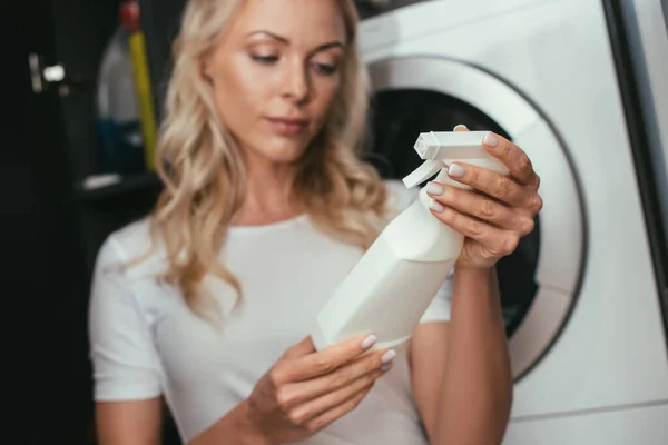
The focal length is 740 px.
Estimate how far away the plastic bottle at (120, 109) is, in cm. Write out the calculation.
Opposite edges: (118, 26), (137, 172)
Real span ~ 24.0 cm
Apparent span = sqrt((137 - 118)**2 + (172 - 26)**2) = 147 px
Depth = focal length * real span / apparent span = 740 * 24.0 / 147 = 120.8 cm
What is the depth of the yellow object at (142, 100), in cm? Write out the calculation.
Opposite edges: (134, 31), (153, 169)
Real span ~ 21.8 cm
Apparent span = sqrt((153 - 134)**2 + (169 - 31)**2) = 139 px
Depth = focal length * real span / apparent span = 740 * 21.8 / 139 = 116.1 cm
